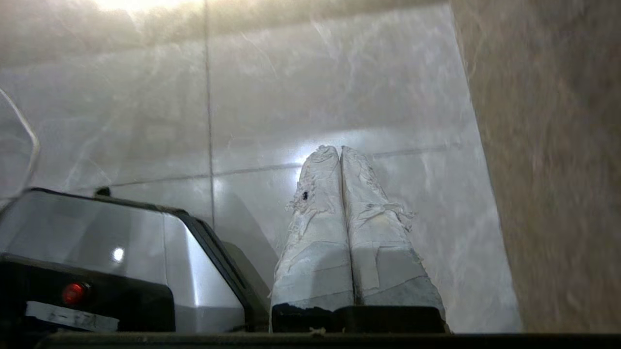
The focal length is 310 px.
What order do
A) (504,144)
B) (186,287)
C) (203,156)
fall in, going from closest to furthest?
(186,287), (504,144), (203,156)

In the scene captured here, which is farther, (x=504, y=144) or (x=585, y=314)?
(x=504, y=144)

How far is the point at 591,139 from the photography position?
0.377 metres

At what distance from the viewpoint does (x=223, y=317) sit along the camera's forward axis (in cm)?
38.4

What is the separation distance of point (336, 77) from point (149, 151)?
1.426ft

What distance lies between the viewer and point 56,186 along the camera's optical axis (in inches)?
26.63

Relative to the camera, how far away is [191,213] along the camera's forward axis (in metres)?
0.644

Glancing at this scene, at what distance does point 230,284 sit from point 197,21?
62.3cm

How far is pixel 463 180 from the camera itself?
0.614 metres

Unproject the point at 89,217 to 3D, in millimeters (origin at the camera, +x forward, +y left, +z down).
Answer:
(410, 295, 55)

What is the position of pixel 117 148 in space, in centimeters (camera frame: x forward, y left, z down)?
(68.3, 43.0, -6.2)

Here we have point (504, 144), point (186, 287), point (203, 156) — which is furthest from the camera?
point (203, 156)

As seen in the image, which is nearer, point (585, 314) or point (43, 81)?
point (585, 314)

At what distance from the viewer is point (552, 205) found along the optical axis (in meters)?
0.454

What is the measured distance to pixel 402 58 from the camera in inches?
26.57

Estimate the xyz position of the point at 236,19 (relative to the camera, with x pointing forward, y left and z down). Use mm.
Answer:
(725, 180, -363)

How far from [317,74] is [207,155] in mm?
292

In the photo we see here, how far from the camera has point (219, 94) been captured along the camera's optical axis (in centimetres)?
69.2

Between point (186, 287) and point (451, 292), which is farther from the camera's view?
point (451, 292)

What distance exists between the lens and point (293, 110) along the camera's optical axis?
2.202ft

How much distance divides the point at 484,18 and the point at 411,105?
19.6 cm

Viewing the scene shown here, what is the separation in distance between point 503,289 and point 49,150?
3.205ft

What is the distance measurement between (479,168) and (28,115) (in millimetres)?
989
